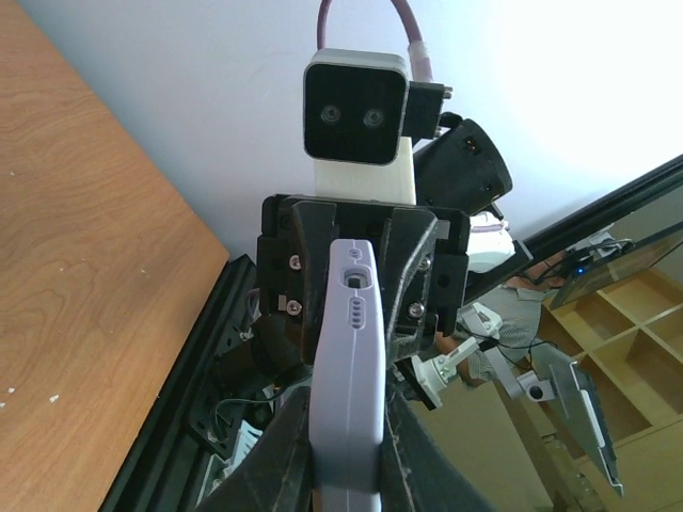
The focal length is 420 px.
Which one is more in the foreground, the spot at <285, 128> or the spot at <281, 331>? Pretty sure it's the spot at <281, 331>.
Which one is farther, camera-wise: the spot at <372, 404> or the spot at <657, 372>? Farther: the spot at <657, 372>
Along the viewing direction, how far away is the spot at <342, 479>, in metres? It's 0.069 metres away.
